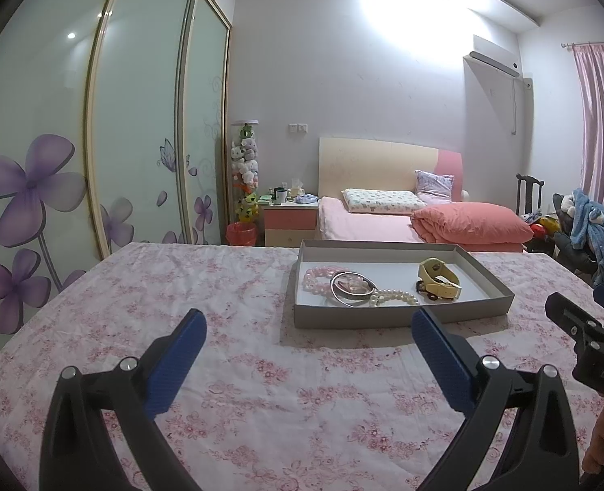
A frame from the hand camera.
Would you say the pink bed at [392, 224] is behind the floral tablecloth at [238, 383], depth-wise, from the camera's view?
yep
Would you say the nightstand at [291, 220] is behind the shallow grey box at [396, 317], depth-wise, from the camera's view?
yep
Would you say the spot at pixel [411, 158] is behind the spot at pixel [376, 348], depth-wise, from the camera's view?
yep
